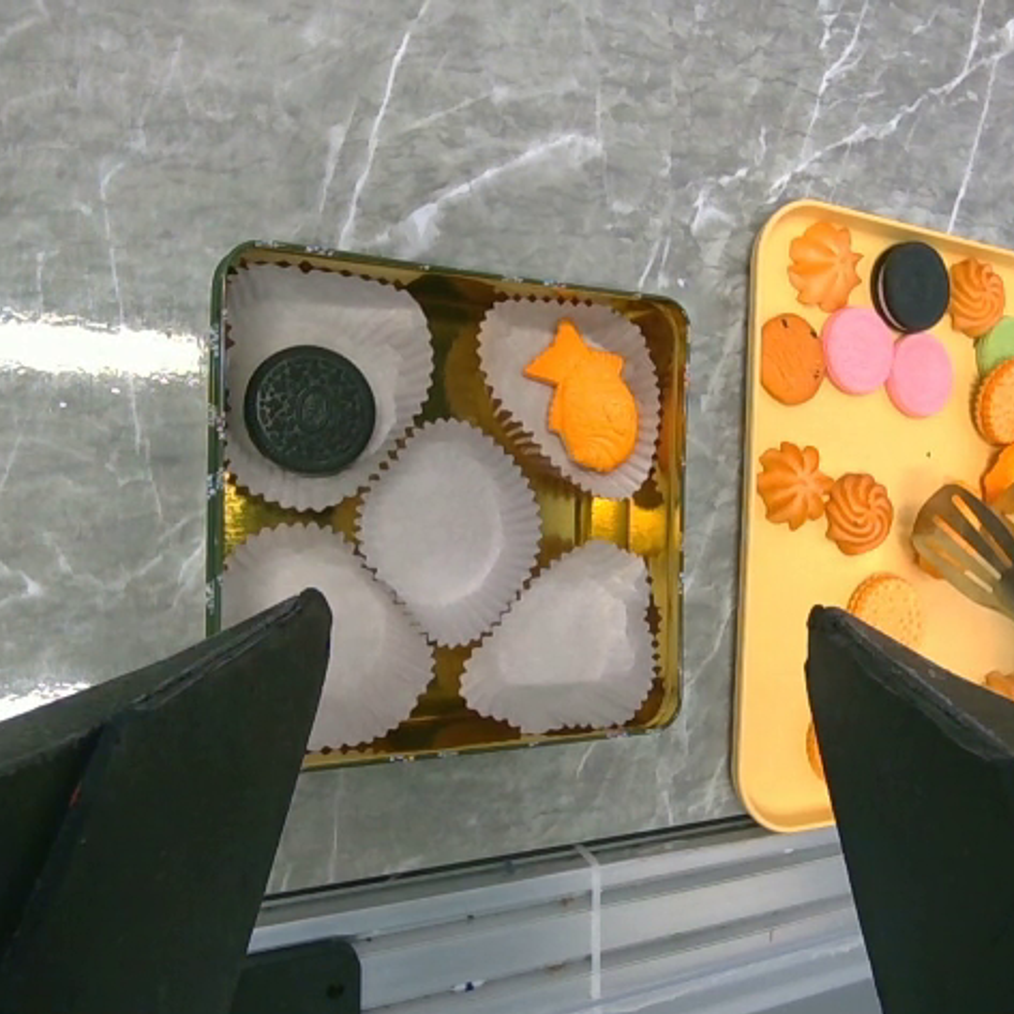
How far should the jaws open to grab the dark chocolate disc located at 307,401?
Roughly 0.044 metres.

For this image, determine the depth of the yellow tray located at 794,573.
The yellow tray located at 794,573 sits about 0.417 metres away.

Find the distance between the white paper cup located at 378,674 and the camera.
Approximately 0.303 metres.

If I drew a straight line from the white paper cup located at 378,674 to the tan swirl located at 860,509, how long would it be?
Roughly 0.250 metres.

